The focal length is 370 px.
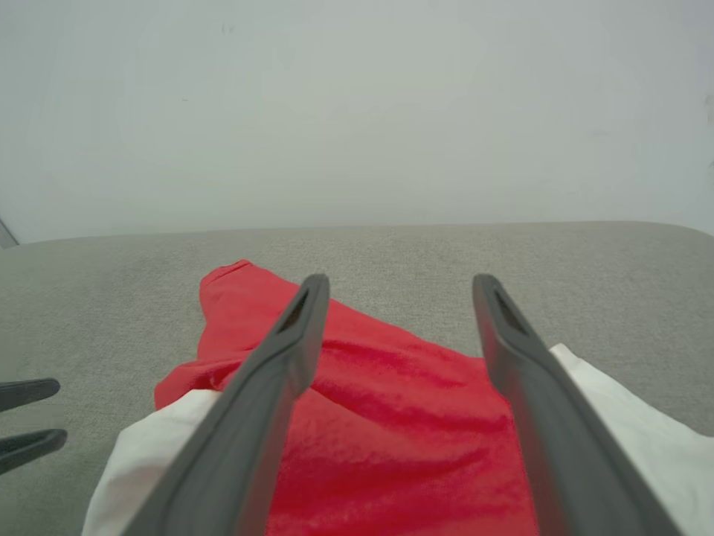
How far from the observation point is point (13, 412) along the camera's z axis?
0.298 metres

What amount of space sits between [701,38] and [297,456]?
2.218ft

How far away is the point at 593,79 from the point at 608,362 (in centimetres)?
42.8

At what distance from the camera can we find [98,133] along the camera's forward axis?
670 millimetres

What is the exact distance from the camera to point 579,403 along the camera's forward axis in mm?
65

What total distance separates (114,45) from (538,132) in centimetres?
66.6

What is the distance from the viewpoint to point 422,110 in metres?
0.539

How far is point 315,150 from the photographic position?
1.986ft

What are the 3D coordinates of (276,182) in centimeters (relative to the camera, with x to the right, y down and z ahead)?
(-14.0, -15.0, 65.2)

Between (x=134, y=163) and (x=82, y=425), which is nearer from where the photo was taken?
(x=82, y=425)

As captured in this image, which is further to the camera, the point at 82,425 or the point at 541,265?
the point at 541,265

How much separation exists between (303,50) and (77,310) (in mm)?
436

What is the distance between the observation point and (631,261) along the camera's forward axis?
0.348 metres

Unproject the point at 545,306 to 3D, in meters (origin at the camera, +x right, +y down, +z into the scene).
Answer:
(0.167, 0.034, 0.307)

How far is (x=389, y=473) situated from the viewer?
198 millimetres

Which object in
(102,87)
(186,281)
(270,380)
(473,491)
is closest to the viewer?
(270,380)

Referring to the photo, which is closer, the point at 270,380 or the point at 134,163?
the point at 270,380

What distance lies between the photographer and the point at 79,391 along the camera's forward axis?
0.307 metres

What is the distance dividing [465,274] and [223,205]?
0.507 m

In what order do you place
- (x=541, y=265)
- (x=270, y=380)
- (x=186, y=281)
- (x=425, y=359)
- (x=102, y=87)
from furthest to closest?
(x=102, y=87), (x=186, y=281), (x=541, y=265), (x=425, y=359), (x=270, y=380)

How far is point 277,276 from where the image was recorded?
0.401 metres

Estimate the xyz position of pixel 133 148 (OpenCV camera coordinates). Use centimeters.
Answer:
(-39.3, -21.1, 67.2)

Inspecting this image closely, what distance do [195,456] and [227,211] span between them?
27.31 inches
